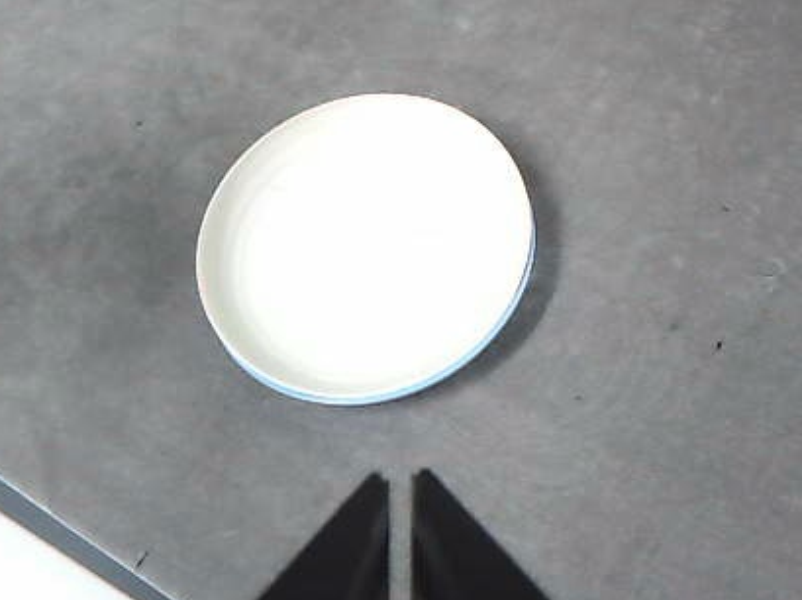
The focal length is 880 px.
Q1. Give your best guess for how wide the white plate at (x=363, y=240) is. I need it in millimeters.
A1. Roughly 202 mm

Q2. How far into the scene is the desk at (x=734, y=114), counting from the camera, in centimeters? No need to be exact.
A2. Roughly 54 cm

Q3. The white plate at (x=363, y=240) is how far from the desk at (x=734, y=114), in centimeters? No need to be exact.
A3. Roughly 24 cm

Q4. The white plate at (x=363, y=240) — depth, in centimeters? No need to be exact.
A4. Roughly 54 cm

